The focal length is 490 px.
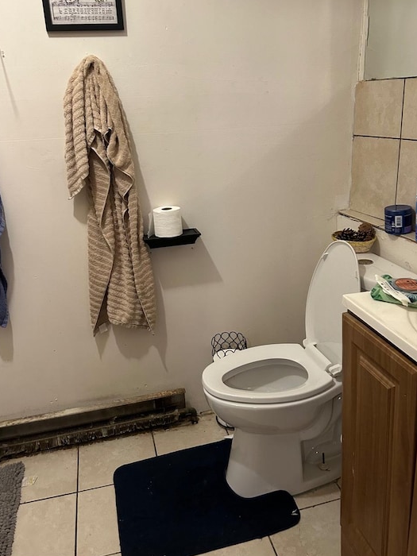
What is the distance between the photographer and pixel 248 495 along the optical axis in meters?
1.78

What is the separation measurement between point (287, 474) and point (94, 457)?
0.80 metres

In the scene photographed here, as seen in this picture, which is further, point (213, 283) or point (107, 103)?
point (213, 283)

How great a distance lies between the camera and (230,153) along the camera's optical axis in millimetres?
1924

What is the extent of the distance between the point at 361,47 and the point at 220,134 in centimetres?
67

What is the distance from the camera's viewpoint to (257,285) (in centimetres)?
214

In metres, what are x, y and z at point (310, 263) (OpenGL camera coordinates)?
(0.46, 0.07, -2.15)

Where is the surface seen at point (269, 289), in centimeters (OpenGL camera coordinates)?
(27, -5, -216)

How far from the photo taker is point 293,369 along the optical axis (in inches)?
74.4

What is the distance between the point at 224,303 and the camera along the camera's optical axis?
213cm

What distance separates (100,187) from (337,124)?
99 cm

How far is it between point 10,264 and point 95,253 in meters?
0.33

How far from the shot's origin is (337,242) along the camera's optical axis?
5.67 ft

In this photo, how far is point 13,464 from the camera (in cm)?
202

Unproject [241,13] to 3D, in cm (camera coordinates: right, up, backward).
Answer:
(12, 99, -176)

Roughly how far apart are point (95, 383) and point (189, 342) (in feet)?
1.43

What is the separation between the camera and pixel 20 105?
67.4 inches

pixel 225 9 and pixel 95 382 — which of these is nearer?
pixel 225 9

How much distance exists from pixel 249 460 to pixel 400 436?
31.7 inches

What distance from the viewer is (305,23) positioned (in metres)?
1.82

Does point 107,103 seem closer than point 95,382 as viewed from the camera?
Yes
